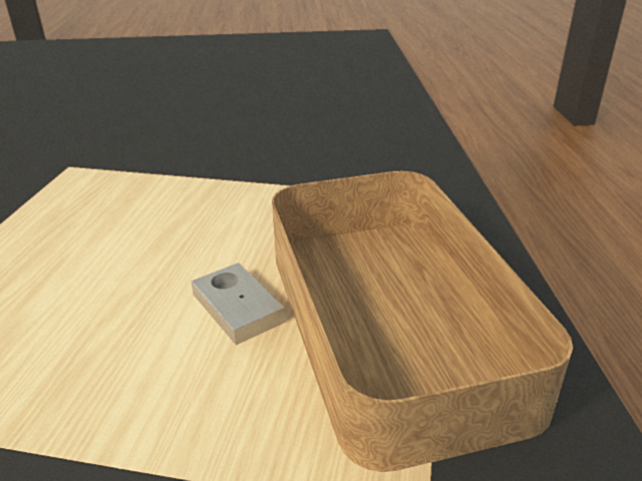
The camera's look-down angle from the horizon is 34°.
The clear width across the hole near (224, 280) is 2 cm.
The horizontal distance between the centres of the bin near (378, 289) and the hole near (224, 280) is 13 cm.
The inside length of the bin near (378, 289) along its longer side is 25 cm.
